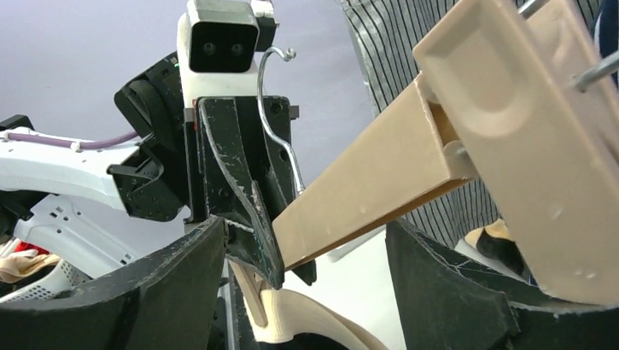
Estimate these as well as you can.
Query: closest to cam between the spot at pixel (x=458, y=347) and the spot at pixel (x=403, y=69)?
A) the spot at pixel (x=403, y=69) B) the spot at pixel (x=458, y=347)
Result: B
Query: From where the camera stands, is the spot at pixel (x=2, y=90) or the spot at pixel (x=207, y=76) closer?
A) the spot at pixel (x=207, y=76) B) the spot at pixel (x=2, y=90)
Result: A
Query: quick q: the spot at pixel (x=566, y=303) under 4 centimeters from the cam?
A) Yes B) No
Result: B
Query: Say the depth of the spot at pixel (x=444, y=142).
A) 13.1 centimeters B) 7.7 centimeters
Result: B
